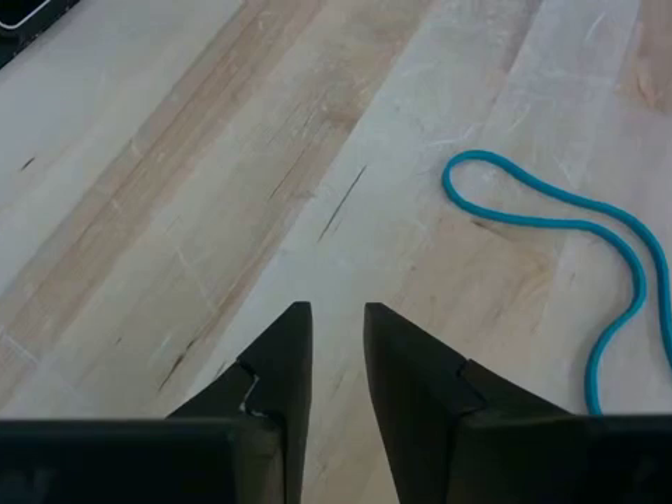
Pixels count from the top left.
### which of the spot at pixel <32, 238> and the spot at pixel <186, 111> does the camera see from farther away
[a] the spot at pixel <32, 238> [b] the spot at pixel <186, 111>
[b]

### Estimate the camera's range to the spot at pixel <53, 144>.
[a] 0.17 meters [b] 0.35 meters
[a]

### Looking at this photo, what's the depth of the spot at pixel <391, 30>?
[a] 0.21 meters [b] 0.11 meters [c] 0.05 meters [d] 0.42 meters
[a]

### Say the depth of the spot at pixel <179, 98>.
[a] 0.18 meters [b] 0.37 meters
[a]

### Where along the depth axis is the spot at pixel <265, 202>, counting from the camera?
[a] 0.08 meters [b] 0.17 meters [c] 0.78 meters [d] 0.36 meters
[b]

